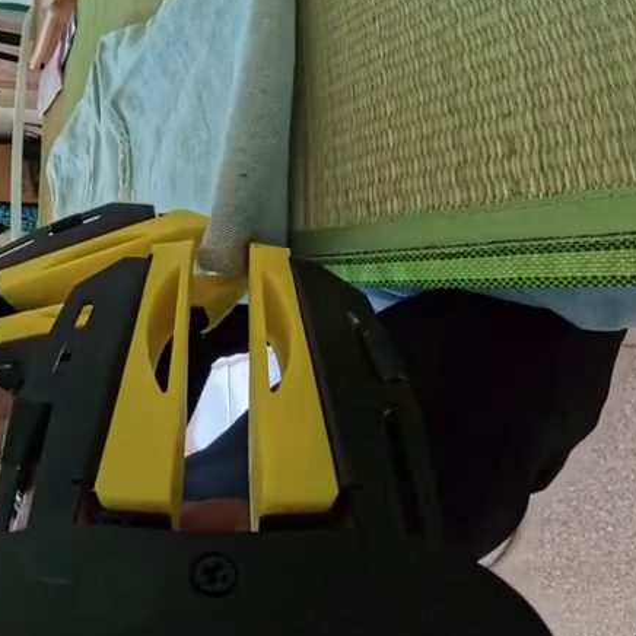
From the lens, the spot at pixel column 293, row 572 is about 51mm away.
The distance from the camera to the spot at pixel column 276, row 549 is 53mm.
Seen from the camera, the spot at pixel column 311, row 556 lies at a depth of 53mm.
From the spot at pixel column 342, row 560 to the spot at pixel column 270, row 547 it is 10mm.
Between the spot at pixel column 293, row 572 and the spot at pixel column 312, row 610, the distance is 6mm.
